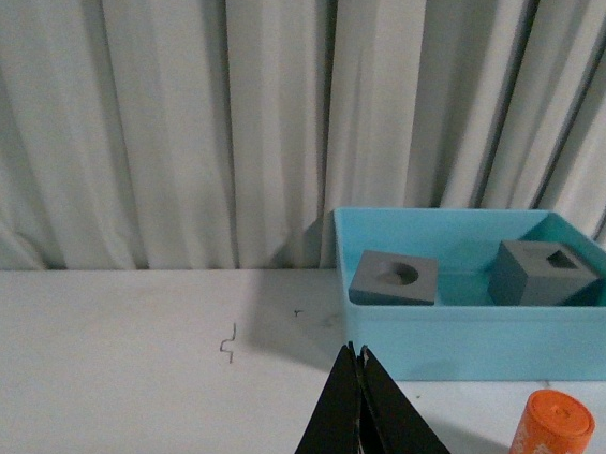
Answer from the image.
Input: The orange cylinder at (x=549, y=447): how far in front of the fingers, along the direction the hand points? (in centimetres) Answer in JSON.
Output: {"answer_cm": 12.2}
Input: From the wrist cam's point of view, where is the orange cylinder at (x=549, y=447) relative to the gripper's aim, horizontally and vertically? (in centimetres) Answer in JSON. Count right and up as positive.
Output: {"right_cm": 16.9, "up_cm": -20.6}
